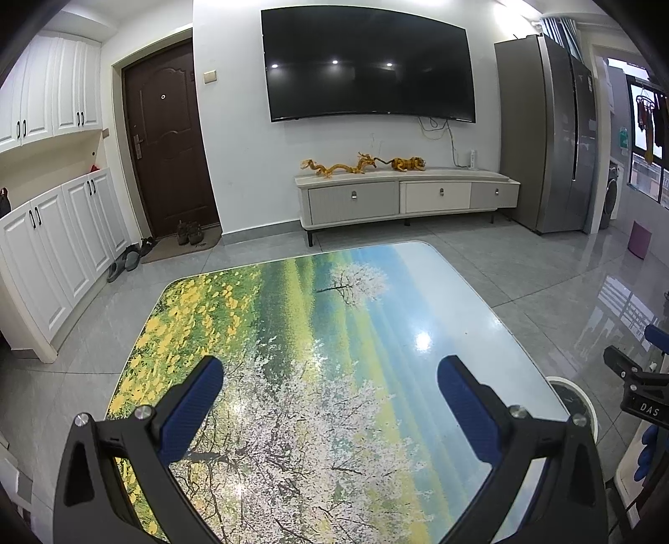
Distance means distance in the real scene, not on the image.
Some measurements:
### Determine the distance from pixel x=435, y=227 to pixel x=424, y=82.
1.1 metres

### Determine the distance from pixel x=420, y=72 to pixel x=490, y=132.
0.9 metres

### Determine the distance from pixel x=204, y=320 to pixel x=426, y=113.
1.9 metres

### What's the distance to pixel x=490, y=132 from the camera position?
1.6 metres

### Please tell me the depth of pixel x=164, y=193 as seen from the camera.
2.0 metres

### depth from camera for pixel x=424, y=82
1.3 metres

